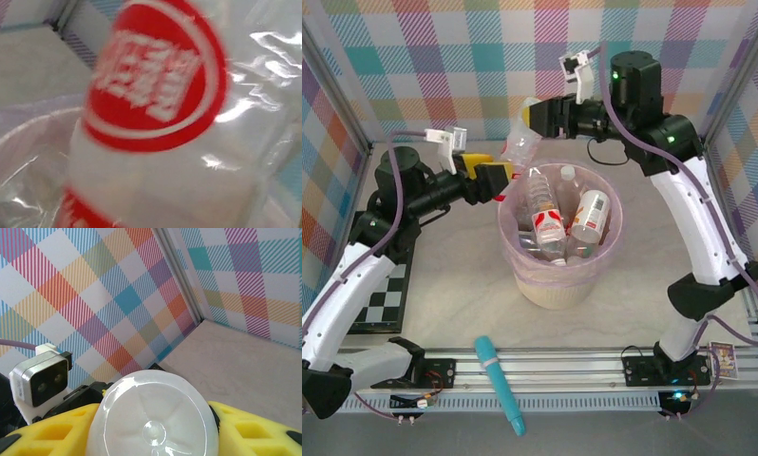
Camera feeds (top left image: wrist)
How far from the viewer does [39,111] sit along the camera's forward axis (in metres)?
0.268

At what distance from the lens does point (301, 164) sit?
79.0 cm

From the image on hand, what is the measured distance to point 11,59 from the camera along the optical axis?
75.8 cm

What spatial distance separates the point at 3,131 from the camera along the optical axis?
248 mm

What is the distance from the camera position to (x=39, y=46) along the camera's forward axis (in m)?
0.835

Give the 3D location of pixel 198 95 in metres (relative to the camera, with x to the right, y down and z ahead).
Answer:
(0.010, -0.004, 0.087)

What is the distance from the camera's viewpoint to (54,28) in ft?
3.119

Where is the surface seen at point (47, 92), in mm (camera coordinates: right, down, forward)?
(-186, -38, 751)

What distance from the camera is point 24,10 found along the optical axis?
844 mm

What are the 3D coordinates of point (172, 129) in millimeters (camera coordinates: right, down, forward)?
(4, 3, 88)

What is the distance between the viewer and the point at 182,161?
0.290ft

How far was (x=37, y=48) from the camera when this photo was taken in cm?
82.7
